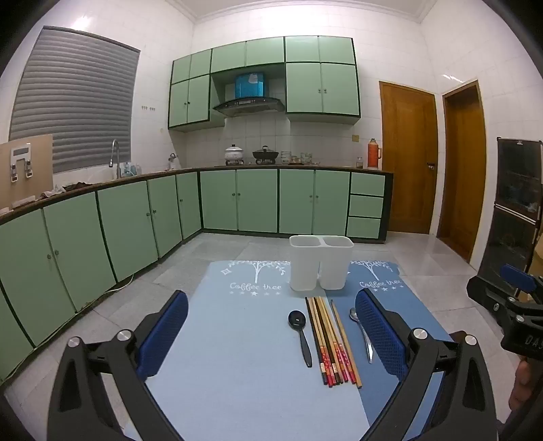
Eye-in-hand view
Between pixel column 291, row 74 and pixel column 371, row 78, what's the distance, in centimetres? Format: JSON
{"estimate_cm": 111.7}
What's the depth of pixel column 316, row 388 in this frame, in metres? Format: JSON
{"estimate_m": 0.239}
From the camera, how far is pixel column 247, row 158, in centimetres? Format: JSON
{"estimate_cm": 259.5}
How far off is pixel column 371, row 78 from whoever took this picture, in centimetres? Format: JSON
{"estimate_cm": 190.2}
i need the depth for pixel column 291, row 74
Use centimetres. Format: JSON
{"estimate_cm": 176.0}
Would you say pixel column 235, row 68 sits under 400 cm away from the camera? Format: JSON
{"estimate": true}
